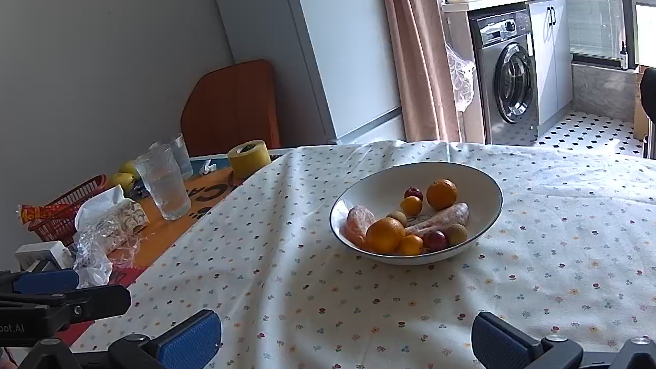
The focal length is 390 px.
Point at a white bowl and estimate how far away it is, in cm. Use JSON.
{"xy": [381, 191], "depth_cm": 53.0}
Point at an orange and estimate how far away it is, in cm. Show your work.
Position in the image: (384, 236)
Opposite edges: (374, 252), (394, 219)
Size in the image = √((394 - 374)² + (252 - 219)²) = 39 px
Physical size ≈ 4.2 cm
Distance = focal length · physical size / size in the image = 390 · 4.2 / 39 = 42.0 cm
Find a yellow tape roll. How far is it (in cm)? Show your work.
Position in the image: (247, 158)
Opposite edges: (232, 165), (268, 152)
Size in the image = √((268 - 232)² + (165 - 152)²) = 38 px
Physical size ≈ 7.6 cm
Distance = focal length · physical size / size in the image = 390 · 7.6 / 38 = 78.0 cm
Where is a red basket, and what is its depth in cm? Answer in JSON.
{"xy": [60, 227], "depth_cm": 68.5}
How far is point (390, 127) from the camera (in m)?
1.405
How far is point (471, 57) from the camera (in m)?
1.590
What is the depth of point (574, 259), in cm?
36.2
